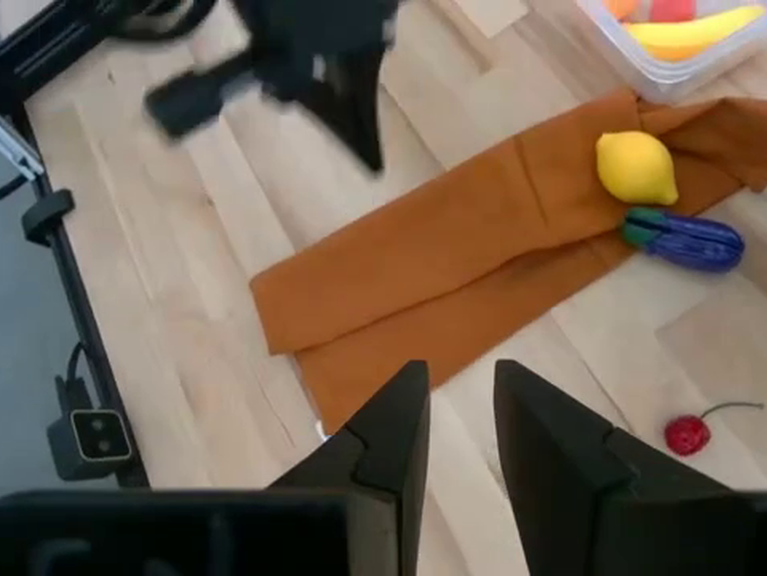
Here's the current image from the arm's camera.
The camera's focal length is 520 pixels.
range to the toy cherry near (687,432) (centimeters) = 30.3
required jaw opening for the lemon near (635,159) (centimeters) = 4.7
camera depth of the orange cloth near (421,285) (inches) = 15.1
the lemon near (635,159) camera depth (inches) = 13.2
